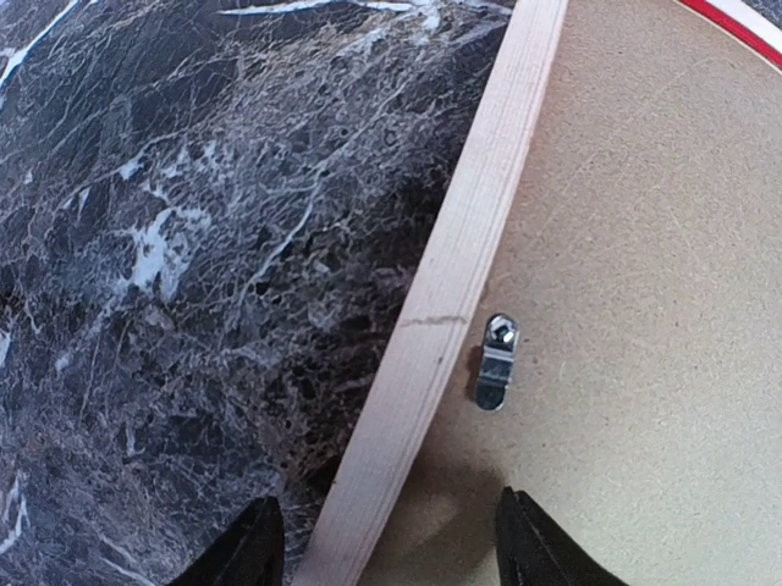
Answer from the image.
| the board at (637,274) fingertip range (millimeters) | 88 |
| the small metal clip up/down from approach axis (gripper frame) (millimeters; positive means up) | 38 |
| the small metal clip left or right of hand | right |
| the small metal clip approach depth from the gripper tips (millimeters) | 23 |
